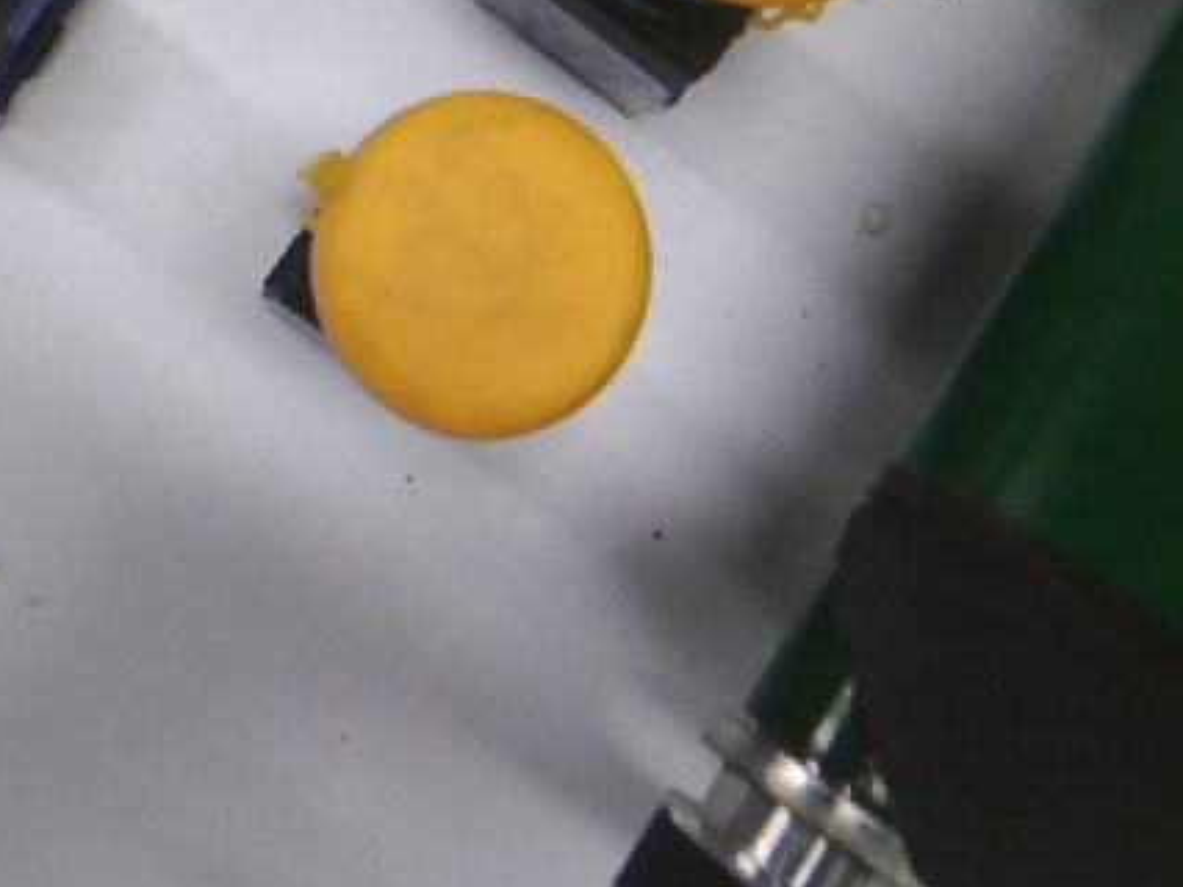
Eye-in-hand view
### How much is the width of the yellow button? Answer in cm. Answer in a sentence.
To grasp the yellow button, the gripper must open about 4 cm.

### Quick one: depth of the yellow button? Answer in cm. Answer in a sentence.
From the viewpoint of this photo, the yellow button is 15 cm away.

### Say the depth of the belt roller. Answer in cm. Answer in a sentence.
Relative to the camera, the belt roller sits at a depth of 16 cm.

